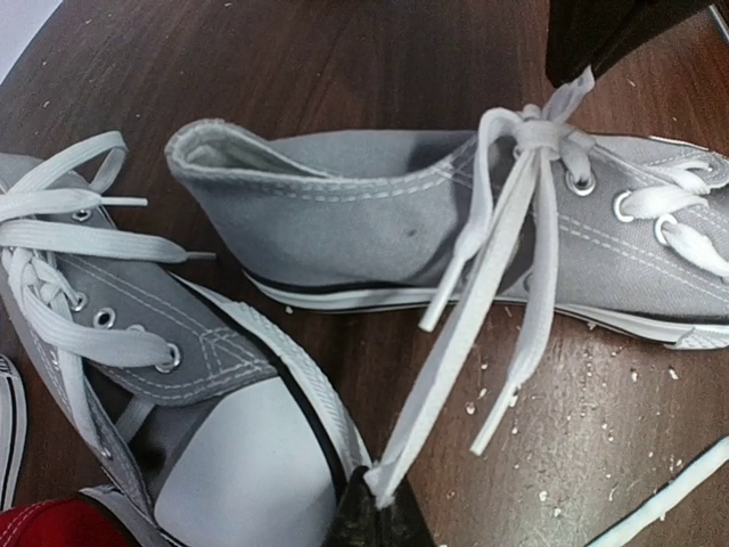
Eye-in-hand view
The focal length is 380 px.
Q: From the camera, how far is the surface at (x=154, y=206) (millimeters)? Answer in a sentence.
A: Looking through the camera, the surface at (x=154, y=206) is about 167 mm away.
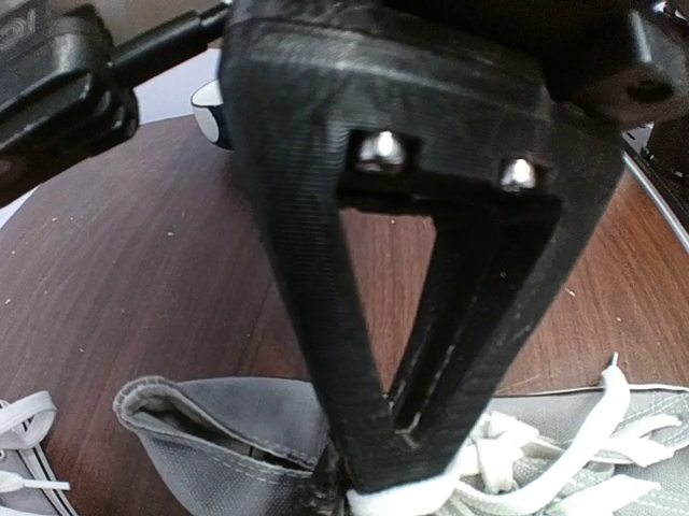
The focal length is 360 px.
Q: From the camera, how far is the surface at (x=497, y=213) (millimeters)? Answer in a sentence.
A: Looking through the camera, the surface at (x=497, y=213) is about 61 mm away.
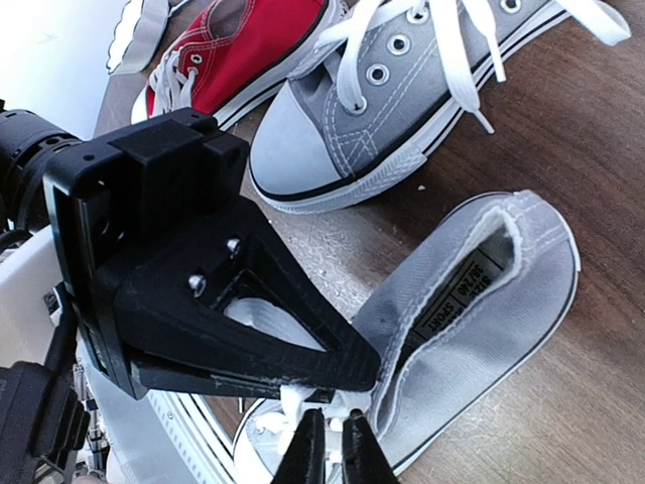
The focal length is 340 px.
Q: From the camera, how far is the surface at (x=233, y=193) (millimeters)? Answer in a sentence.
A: Looking through the camera, the surface at (x=233, y=193) is about 119 mm away.
